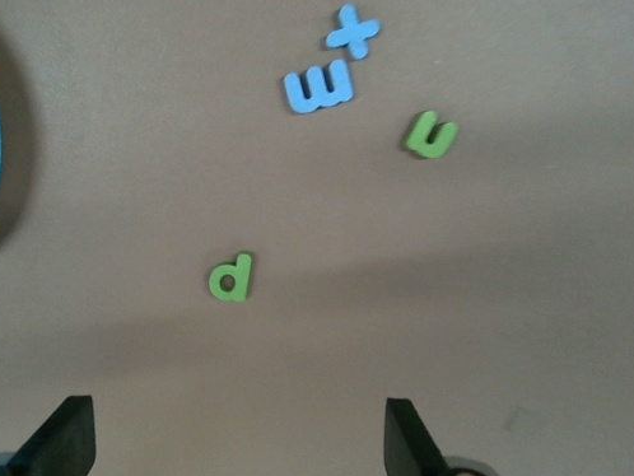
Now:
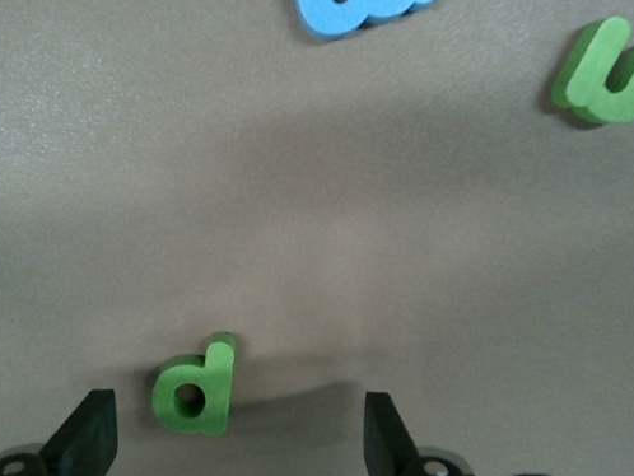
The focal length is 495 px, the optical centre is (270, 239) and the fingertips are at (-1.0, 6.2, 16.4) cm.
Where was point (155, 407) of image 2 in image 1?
[210, 286]
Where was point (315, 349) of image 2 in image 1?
[290, 262]
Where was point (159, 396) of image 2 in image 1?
[212, 280]
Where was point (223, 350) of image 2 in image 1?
[245, 258]
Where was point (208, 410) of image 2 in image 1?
[236, 288]
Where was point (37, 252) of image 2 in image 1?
[152, 208]
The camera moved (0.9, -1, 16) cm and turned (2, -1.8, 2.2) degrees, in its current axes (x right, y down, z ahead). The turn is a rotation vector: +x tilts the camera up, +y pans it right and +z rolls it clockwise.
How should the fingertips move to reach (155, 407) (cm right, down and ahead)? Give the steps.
Same point in image 1: (210, 286)
Lens distortion: small
Corrected for the turn = (210, 286) rotated by (-2, 1.8, -2.2) degrees = (228, 305)
Disparity in y = 305 − 407 = -102 px
Pixels from centre = 305 − 239 = 66 px
Depth = (focal length × move down − pixels from centre × move ahead) ÷ disparity = (495 × (-1) − 66 × 16) ÷ (-102) = (-495 − 1056) ÷ (-102) = -1551 ÷ (-102) = 15.2 cm
Right of the camera = (x − centre x) × depth ÷ focal length = (155 − 270) × 15.2 ÷ 495 = -3.5 cm
Down from the camera = (y − centre y) × depth ÷ focal length = (407 − 239) × 15.2 ÷ 495 = 5.2 cm
Offset = (right, down, depth) − fingertips = (-3.5, 5.2, 15.2) − (-1.0, 6.2, 16.4) = (-2.5, -1.0, -1.2) cm
Between the fingers? maybe
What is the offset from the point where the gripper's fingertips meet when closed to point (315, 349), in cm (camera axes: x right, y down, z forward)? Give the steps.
Same point in image 1: (290, 262)
Lens distortion: small
Corrected for the turn = (290, 262) rotated by (-2, 1.8, -2.2) degrees = (307, 278)
Disparity in y = 278 − 349 = -71 px
Pixels from centre = 278 − 239 = 39 px
Depth = (focal length × move down − pixels from centre × move ahead) ÷ disparity = (495 × (-1) − 39 × 16) ÷ (-71) = (-495 − 624) ÷ (-71) = -1119 ÷ (-71) = 15.8 cm
Right of the camera = (x − centre x) × depth ÷ focal length = (315 − 270) × 15.8 ÷ 495 = 1.4 cm
Down from the camera = (y − centre y) × depth ÷ focal length = (349 − 239) × 15.8 ÷ 495 = 3.5 cm
Offset = (right, down, depth) − fingertips = (1.4, 3.5, 15.8) − (-1.0, 6.2, 16.4) = (2.4, -2.7, -0.6) cm
Between the fingers? no
